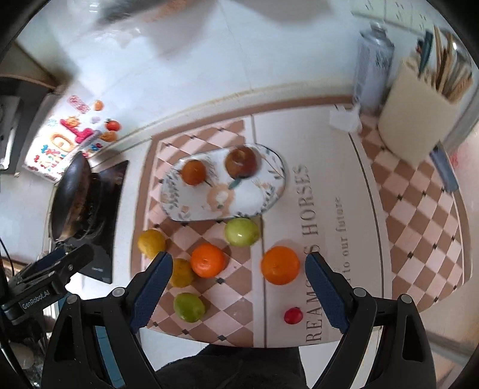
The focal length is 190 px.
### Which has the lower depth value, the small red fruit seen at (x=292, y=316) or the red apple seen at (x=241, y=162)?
The small red fruit

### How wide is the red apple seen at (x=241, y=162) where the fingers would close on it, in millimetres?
About 61 millimetres

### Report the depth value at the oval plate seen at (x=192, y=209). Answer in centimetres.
About 38 centimetres

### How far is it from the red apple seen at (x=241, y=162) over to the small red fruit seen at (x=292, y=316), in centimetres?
About 28 centimetres

